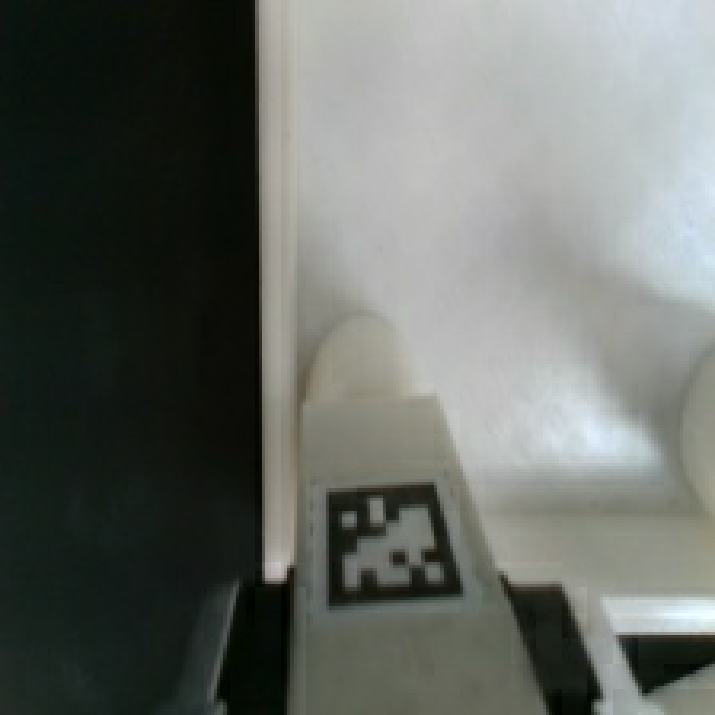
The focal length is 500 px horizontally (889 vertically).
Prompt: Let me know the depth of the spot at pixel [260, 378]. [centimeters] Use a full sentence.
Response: The estimated depth of the spot at pixel [260, 378] from the camera is 15.1 cm.

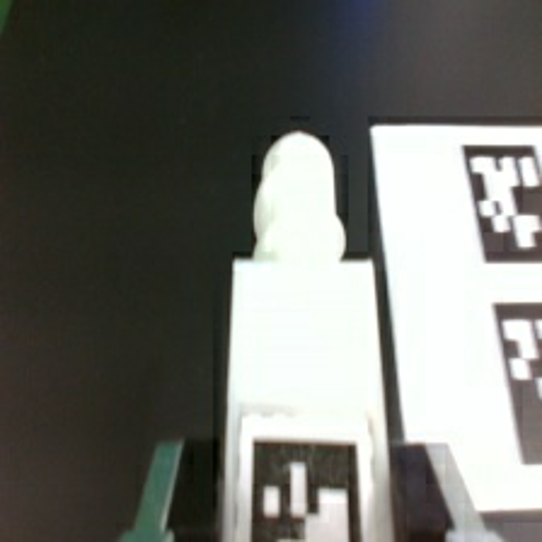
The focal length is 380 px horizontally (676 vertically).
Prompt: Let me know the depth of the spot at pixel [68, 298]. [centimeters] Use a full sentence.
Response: The estimated depth of the spot at pixel [68, 298] from the camera is 19.7 cm.

